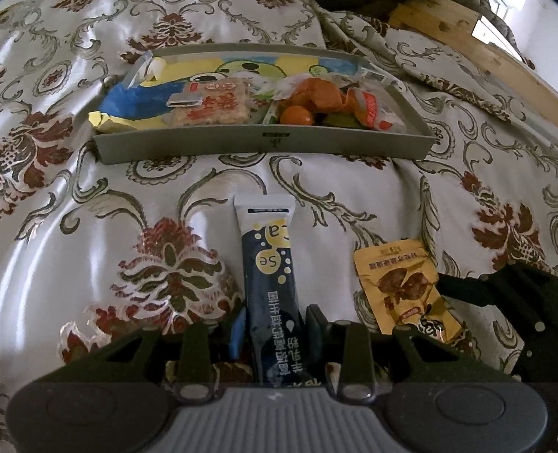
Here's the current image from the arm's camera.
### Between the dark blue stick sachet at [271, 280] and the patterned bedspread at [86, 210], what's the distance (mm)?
approx. 148 mm

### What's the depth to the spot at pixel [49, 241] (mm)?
approx. 142 mm

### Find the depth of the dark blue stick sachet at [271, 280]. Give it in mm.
approx. 151 mm

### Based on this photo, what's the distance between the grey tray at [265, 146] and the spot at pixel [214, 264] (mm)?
approx. 121 mm

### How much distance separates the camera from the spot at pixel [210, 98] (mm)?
approx. 257 mm

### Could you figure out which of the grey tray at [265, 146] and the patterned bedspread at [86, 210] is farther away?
the grey tray

